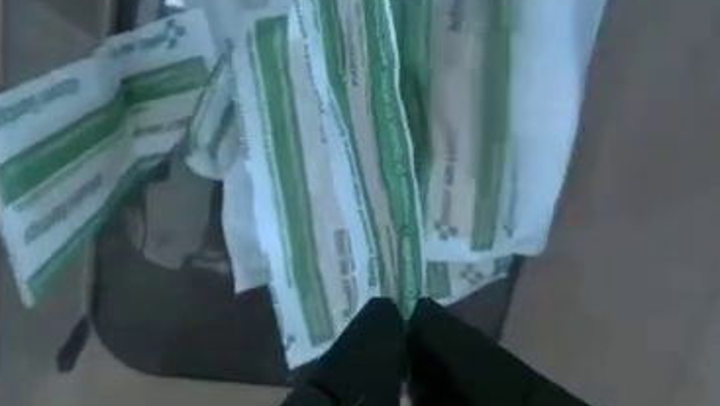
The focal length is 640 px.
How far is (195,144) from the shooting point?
145mm

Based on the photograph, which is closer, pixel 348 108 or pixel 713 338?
pixel 348 108

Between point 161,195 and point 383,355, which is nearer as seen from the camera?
point 383,355

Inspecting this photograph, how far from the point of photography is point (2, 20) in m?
0.146

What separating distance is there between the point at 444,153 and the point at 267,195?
0.044 metres

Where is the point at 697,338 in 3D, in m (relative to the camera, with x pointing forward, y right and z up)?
(0.210, 0.110, -0.044)

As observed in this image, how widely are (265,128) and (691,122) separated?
124 millimetres

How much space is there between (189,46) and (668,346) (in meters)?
0.174

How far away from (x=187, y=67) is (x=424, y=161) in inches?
2.36

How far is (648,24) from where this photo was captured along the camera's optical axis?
0.172m

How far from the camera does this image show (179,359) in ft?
0.594

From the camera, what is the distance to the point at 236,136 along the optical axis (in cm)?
14.7

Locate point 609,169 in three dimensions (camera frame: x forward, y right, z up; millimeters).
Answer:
(184, 71, 10)

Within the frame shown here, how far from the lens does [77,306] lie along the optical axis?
6.72 inches

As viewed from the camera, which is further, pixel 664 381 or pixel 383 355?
pixel 664 381

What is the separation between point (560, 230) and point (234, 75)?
105 mm

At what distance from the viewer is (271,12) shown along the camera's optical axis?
140 millimetres

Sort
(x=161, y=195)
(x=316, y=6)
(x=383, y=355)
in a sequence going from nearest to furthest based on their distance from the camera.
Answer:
(x=383, y=355) < (x=316, y=6) < (x=161, y=195)

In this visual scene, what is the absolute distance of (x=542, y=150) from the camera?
0.522 ft

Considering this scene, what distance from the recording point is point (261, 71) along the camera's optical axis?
5.54 inches

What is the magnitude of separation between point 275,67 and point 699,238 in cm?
14.1

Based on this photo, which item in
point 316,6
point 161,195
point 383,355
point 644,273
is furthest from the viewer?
point 644,273

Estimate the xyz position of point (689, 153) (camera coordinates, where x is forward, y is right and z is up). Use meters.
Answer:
(0.187, 0.096, 0.014)
